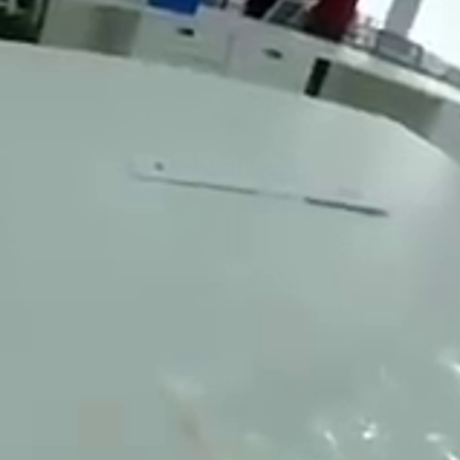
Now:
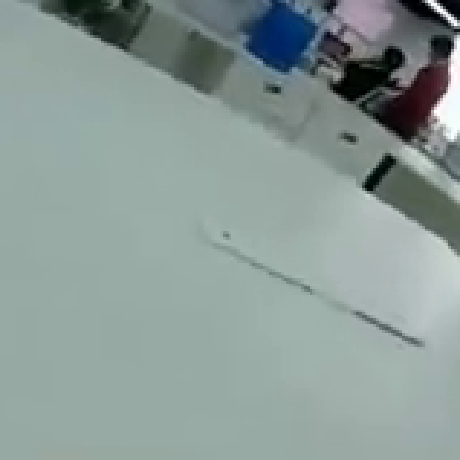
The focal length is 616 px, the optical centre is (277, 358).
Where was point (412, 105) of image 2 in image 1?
[334, 8]
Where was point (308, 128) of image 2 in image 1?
[232, 58]
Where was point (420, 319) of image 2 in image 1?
[379, 192]
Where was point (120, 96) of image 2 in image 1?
[31, 84]
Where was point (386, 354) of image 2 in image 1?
[348, 231]
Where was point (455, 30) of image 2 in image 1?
out of view
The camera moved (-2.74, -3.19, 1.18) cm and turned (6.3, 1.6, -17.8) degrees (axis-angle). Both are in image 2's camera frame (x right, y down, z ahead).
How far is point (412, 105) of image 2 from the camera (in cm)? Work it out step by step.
Same point in image 1: (334, 8)
Lens distortion: too large to triangulate
Depth by eye ≈ 390.5 cm
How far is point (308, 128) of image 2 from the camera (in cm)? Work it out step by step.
Same point in image 1: (232, 58)
Lens distortion: too large to triangulate
Depth by eye ≈ 232.5 cm
